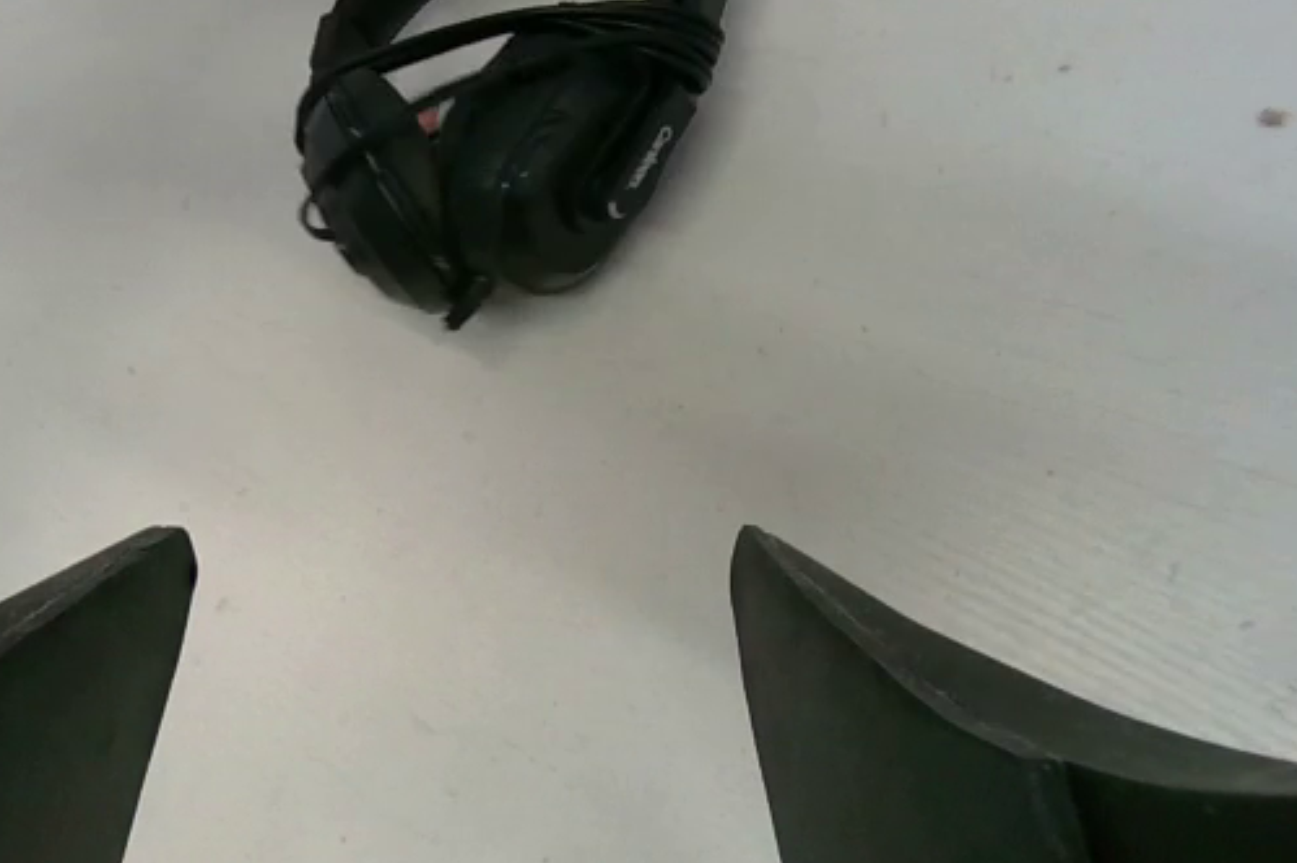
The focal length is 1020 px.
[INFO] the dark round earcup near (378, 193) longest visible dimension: 8.2cm
